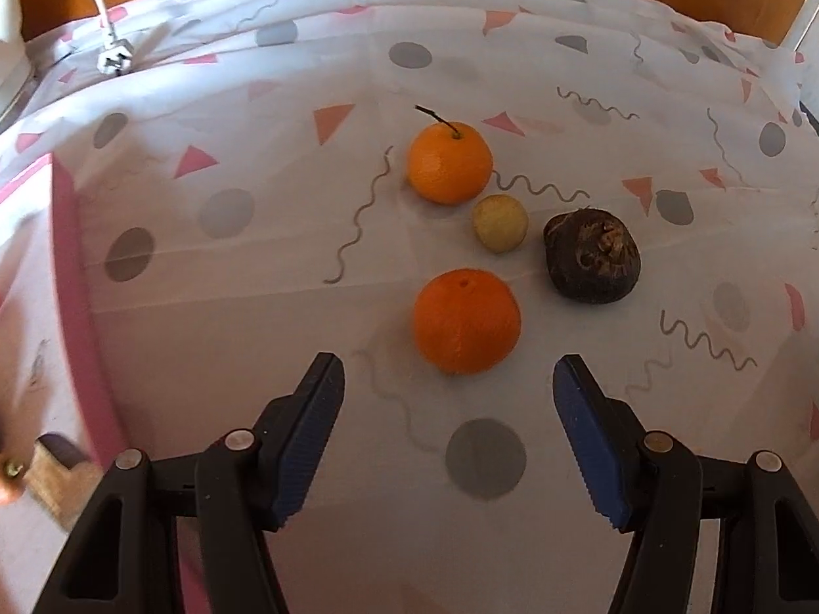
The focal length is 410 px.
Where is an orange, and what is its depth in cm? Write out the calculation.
Position in the image: (467, 312)
Edge pixels: (413, 321), (521, 321)
Size in pixels = 521 - 413 = 108 px
Actual size: about 3.8 cm
Depth = focal length * actual size / size in pixels = 410 * 3.8 / 108 = 14.4 cm
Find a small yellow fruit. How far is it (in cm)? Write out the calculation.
Position in the image: (500, 218)
Edge pixels: (487, 197), (514, 248)
Size in pixels = sqrt((514 - 487)^2 + (248 - 197)^2) = 58 px
Actual size: about 2.5 cm
Depth = focal length * actual size / size in pixels = 410 * 2.5 / 58 = 17.7 cm
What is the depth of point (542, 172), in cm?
21.7
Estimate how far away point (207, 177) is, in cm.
18.0
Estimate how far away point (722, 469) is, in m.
0.06
